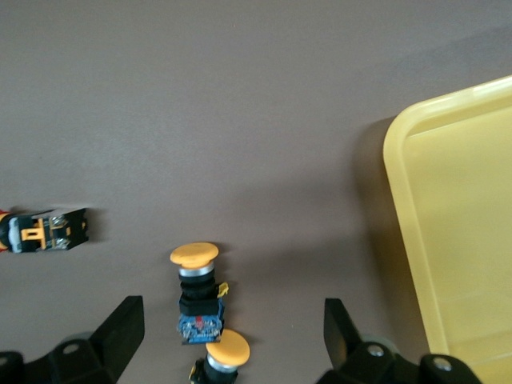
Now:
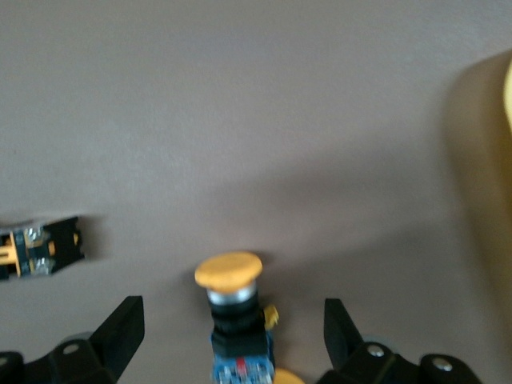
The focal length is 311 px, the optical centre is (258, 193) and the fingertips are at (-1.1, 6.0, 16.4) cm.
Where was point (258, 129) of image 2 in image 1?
[223, 155]
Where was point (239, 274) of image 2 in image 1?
[201, 257]
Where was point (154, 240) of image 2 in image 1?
[141, 229]
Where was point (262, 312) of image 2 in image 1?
[217, 286]
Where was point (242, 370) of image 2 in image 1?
[200, 325]
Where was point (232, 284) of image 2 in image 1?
[196, 263]
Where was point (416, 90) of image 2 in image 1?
[336, 136]
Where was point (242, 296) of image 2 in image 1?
[203, 272]
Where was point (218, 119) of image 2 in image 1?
[195, 146]
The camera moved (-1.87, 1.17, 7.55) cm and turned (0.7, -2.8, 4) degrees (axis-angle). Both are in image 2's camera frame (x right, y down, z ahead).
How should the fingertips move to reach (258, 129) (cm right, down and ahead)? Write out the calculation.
Same point in image 1: (223, 155)
Lens distortion: small
With the camera's turn undone = (223, 155) rotated by (-0.7, 2.8, -4) degrees = (236, 161)
Parallax in y = 161 - 129 = 32 px
Pixels from centre = 161 - 193 = -32 px
Depth = (focal length * move down - pixels from centre * move ahead) / parallax = (311 * 1.17 - (-32) * 7.55) / 32 = (363.87 - (-241.6)) / 32 = 605.47 / 32 = 18.9 cm
Right of the camera = (x - centre x) * depth / focal length = (258 - 258) * 18.9 / 311 = 0.0 cm
Down from the camera = (y - centre y) * depth / focal length = (129 - 193) * 18.9 / 311 = -3.9 cm
From the fingertips = (right, down, depth) - fingertips = (0.0, -3.9, 18.9) - (-1.1, 6.0, 16.4) = (1.1, -9.9, 2.5) cm
If I closed now, would that point be between the fingertips? no
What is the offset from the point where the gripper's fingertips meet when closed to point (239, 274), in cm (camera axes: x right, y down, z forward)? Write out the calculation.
Same point in image 1: (201, 257)
Lens distortion: small
With the camera's turn undone = (201, 257) rotated by (-0.7, 2.8, -4) degrees = (221, 264)
Parallax in x = 221 - 239 = -18 px
Pixels from centre = 221 - 258 = -37 px
Depth = (focal length * move right - pixels from centre * move ahead) / parallax = (311 * (-1.87) - (-37) * 7.55) / (-18) = (-581.57 - (-279.35)) / (-18) = -302.22 / (-18) = 16.8 cm
Right of the camera = (x - centre x) * depth / focal length = (239 - 258) * 16.8 / 311 = -1.0 cm
Down from the camera = (y - centre y) * depth / focal length = (274 - 193) * 16.8 / 311 = 4.4 cm
From the fingertips = (right, down, depth) - fingertips = (-1.0, 4.4, 16.8) - (-1.1, 6.0, 16.4) = (0.1, -1.6, 0.4) cm
If I closed now, would that point be between the fingertips? maybe
